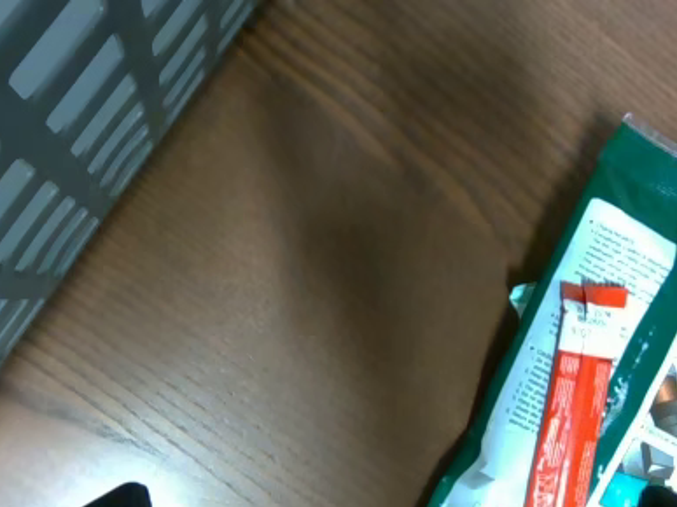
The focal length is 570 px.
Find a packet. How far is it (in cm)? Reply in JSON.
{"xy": [590, 331], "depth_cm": 26.8}
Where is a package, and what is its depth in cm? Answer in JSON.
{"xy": [676, 236], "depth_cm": 27.5}
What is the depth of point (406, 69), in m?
0.30
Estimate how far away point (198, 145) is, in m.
0.27
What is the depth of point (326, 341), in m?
0.28
